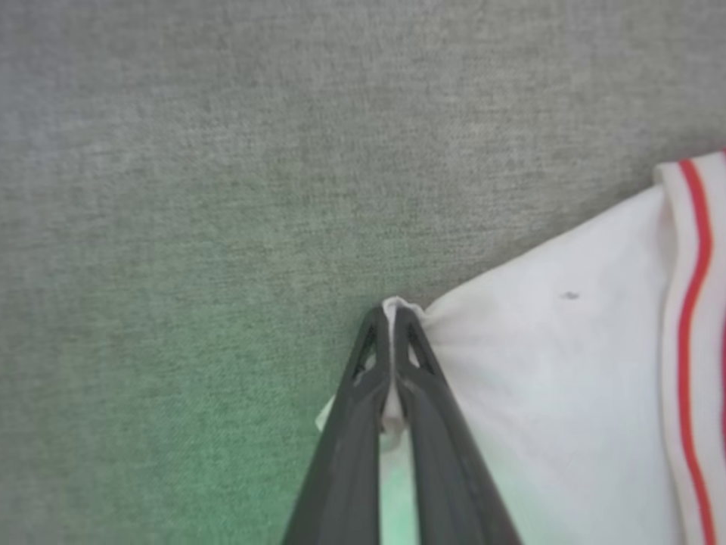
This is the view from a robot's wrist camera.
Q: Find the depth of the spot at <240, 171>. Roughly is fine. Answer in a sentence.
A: The range from the camera to the spot at <240, 171> is 0.11 metres.
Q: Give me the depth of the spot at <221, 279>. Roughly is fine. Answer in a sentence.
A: The camera sees the spot at <221, 279> at a depth of 0.11 metres.
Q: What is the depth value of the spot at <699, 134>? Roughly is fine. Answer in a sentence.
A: Seen from the camera, the spot at <699, 134> lies at a depth of 0.12 metres.
